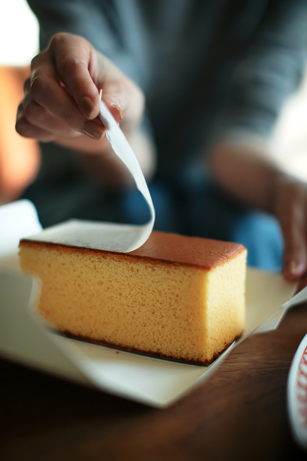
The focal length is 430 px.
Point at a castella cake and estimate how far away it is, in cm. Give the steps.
Pixel: (145, 295)
Edges: (21, 267), (244, 305)
Size in pixels = √((244 - 21)² + (305 - 267)²) = 226 px
True size ≈ 14.3 cm
Depth = focal length · true size / size in pixels = 430 · 14.3 / 226 = 27.2 cm
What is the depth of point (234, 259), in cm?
27.6
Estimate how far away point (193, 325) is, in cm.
26.1
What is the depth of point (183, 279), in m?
0.256
